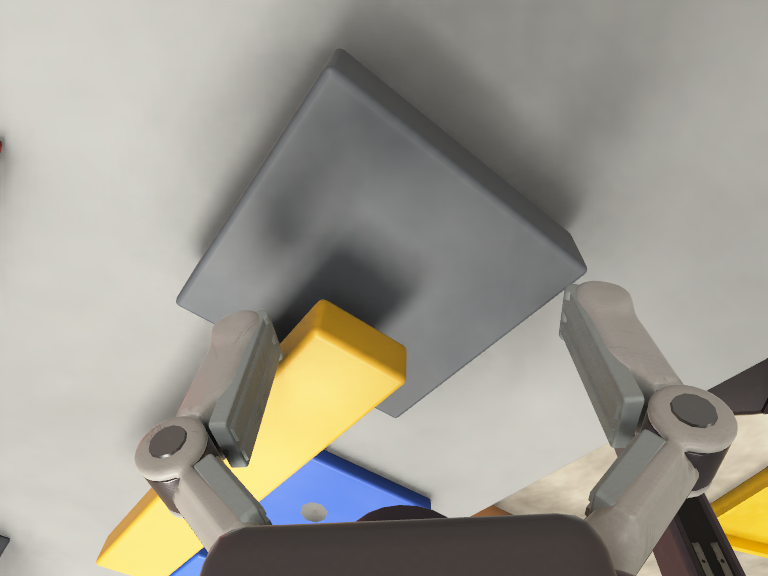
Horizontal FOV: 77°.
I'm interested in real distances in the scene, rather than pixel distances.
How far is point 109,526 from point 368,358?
0.273 metres

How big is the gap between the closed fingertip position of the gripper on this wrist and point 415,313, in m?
0.030

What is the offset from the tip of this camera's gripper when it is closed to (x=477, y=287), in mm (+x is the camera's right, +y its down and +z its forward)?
(20, -8, 23)

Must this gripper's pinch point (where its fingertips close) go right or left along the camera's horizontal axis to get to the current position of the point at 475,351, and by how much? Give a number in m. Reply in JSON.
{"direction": "right", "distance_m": 0.022}

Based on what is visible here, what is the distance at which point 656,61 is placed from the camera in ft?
0.411

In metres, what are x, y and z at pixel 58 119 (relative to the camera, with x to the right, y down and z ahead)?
(-0.096, -0.049, 0.142)

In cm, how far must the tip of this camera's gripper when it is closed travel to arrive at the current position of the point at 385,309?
3.1

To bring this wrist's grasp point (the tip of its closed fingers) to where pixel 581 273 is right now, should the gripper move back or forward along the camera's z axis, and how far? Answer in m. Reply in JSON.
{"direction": "forward", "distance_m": 0.018}

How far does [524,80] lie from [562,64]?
1.0 centimetres

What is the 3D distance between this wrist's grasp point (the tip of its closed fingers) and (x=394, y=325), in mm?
34

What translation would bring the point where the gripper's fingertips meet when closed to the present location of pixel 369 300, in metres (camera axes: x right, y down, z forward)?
(-0.012, -0.004, 0.028)

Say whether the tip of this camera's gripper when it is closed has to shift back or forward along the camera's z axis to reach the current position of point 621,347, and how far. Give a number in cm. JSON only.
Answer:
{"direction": "back", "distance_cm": 2.7}

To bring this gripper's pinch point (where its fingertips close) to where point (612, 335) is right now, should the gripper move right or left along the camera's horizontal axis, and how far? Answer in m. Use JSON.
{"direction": "right", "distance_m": 0.037}

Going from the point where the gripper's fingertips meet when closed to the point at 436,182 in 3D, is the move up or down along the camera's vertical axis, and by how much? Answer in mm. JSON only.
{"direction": "up", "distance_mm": 34}

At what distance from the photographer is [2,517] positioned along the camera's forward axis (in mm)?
299

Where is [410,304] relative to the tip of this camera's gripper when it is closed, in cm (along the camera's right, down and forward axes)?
(0.0, -0.3, 2.8)

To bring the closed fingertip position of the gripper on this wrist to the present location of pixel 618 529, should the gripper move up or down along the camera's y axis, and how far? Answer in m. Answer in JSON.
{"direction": "down", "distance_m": 0.027}

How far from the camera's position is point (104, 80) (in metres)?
0.135

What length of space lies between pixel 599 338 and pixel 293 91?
10.1cm

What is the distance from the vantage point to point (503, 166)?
14.5 centimetres
